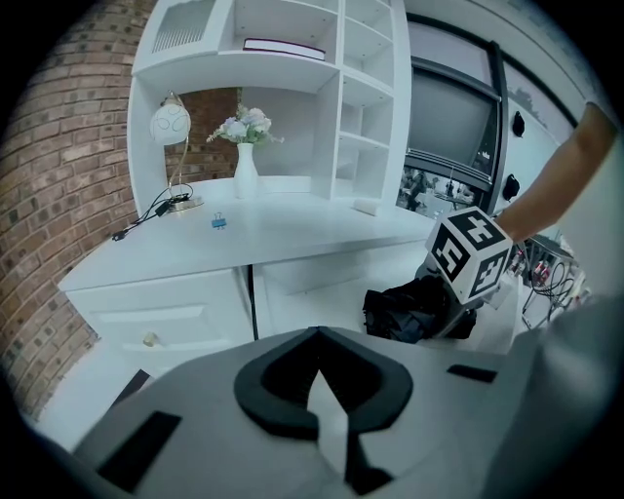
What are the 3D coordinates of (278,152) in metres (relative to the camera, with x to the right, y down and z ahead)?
(-0.242, -0.672, 0.860)

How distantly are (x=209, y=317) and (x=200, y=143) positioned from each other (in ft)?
3.25

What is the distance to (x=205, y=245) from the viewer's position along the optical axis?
182mm

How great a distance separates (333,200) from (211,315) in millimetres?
516

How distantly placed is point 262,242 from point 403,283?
332 mm

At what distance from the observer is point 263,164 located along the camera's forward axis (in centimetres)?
90.9

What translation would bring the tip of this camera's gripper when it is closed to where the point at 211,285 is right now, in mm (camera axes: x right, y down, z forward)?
(-140, -12, 53)

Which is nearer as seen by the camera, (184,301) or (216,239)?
(184,301)

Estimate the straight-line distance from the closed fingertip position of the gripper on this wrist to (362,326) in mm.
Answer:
160

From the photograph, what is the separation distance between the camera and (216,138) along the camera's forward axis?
697mm

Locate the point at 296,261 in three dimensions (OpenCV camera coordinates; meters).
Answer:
(-0.030, 0.016, 0.249)

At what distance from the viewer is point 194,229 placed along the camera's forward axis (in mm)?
234

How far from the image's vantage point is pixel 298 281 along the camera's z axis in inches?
10.80

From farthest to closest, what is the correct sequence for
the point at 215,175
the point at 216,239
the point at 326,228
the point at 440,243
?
the point at 215,175 → the point at 326,228 → the point at 216,239 → the point at 440,243

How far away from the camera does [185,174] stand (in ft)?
1.97

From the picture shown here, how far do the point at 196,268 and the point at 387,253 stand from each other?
36.3 cm

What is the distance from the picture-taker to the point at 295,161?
86.3 centimetres

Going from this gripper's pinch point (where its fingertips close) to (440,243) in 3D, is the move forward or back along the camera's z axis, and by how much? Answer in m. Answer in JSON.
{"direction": "forward", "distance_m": 0.029}

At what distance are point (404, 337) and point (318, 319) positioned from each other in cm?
13.8

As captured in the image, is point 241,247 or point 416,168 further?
point 416,168

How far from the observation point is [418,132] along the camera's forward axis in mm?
780

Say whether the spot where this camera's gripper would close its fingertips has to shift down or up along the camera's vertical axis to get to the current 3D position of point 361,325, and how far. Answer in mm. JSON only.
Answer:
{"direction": "down", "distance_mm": 72}

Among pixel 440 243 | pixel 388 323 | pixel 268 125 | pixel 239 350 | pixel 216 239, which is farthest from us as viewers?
pixel 268 125

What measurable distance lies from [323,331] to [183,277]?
17.7 cm

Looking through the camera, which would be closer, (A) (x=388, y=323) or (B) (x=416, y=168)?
(A) (x=388, y=323)

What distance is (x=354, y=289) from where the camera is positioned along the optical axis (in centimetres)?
30.8

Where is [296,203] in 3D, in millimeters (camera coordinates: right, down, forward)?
(-56, -156, 447)
